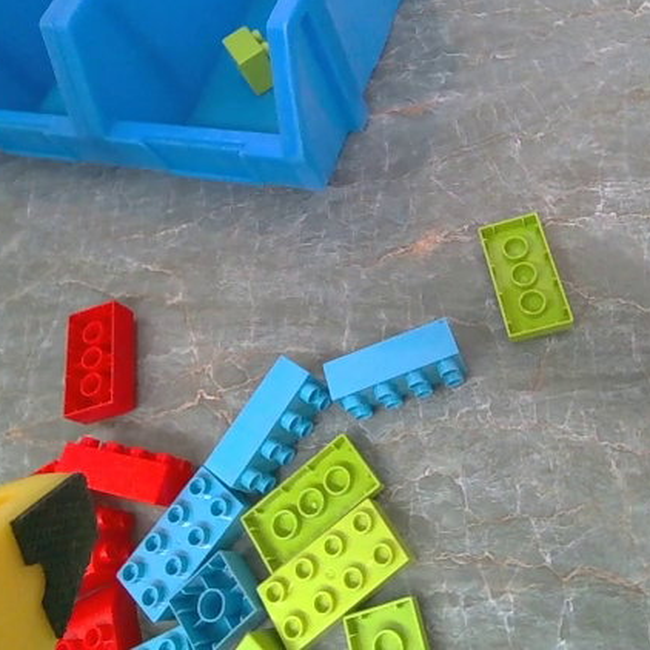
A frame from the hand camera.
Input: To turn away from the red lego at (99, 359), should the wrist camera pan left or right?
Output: right
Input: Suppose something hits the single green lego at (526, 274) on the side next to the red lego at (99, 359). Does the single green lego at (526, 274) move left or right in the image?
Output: right
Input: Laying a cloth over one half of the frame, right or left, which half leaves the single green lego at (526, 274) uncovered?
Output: left
